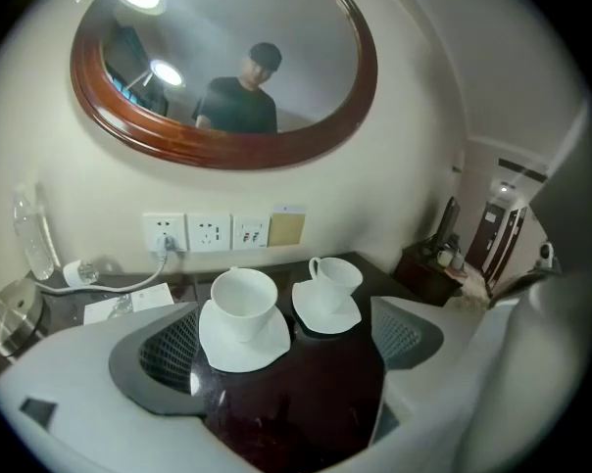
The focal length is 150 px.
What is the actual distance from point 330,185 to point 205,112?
0.35 metres

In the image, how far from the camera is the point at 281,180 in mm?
330

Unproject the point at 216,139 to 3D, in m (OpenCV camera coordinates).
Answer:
(-0.139, -0.171, 0.209)

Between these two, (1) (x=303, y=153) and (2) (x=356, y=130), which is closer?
(1) (x=303, y=153)

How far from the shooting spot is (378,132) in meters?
0.41

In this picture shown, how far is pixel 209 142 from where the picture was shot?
0.673 ft

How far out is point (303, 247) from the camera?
0.46m

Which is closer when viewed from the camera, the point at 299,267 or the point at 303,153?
the point at 303,153

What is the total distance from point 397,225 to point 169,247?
1000 millimetres

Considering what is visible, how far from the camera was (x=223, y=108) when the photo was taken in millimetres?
196

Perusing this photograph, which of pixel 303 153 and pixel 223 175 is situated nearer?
pixel 223 175

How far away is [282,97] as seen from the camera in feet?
0.77

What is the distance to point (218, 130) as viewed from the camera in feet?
0.68

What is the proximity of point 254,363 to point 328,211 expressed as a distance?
1.346ft

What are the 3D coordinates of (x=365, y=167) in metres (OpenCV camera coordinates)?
(0.234, -0.227, 0.448)

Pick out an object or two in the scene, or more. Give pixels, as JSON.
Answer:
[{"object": "clear bottle", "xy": [33, 235]}]

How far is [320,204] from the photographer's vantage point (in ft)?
1.37

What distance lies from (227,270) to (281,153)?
0.31m
